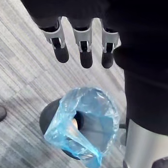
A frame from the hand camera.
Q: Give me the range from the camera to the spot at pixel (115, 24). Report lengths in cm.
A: 6.2 centimeters
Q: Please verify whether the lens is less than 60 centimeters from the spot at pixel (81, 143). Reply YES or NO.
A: YES
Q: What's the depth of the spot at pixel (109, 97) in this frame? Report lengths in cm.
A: 48.7 centimeters
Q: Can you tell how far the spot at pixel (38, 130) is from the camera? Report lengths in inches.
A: 25.4 inches
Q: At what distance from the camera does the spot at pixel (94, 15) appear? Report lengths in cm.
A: 7.5 centimeters
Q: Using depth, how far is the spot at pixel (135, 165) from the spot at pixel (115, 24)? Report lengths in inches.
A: 3.4 inches
